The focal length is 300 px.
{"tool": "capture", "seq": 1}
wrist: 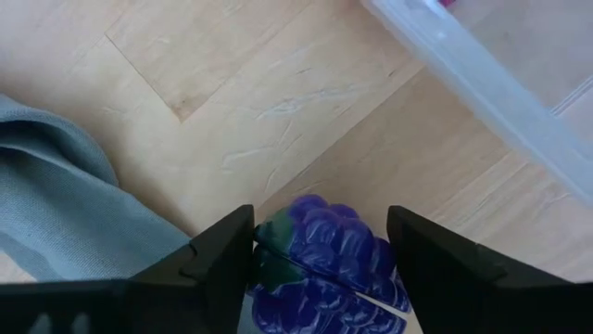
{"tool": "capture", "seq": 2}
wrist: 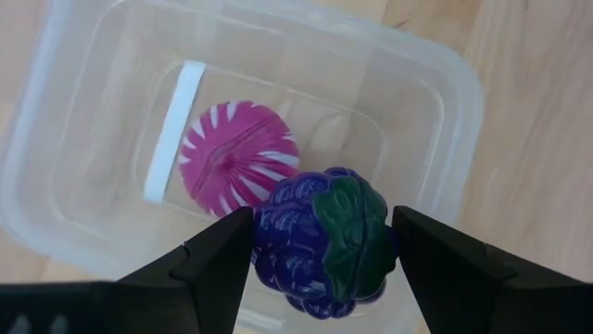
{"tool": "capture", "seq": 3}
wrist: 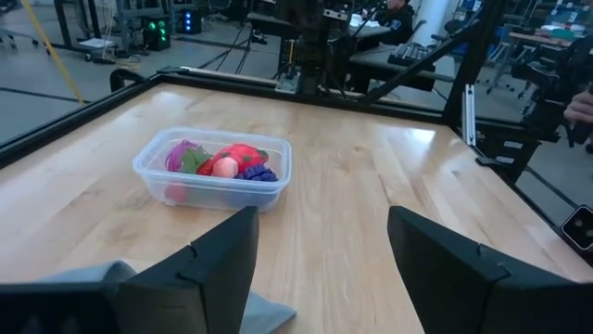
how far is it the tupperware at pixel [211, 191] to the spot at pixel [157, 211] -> Approximately 69 millimeters.
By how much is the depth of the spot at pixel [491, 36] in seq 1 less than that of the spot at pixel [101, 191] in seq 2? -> 57 millimeters.
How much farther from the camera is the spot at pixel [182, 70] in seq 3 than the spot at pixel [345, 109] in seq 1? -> 655 millimeters.
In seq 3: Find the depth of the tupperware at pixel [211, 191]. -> Approximately 327 millimeters.
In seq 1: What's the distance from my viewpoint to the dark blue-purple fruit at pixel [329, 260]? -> Approximately 81 millimeters.
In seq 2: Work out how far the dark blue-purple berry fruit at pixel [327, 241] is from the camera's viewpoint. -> Approximately 89 millimeters.
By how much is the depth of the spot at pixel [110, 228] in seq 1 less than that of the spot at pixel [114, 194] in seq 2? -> 58 millimeters.
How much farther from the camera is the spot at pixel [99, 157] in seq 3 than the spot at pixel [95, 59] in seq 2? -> 244 millimeters.
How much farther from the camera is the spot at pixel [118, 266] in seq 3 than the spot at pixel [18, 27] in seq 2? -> 64 millimeters.
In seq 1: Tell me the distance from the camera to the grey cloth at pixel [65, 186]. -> Approximately 109 millimeters.
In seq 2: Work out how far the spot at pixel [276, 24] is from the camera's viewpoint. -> Approximately 164 millimeters.
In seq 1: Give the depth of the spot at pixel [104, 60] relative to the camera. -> Approximately 121 millimeters.
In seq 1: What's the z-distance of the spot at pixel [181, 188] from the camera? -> Approximately 127 millimeters.
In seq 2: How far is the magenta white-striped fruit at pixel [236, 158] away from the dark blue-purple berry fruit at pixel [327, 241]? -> Approximately 59 millimeters.
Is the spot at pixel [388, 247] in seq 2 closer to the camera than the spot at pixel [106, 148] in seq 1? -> Yes.
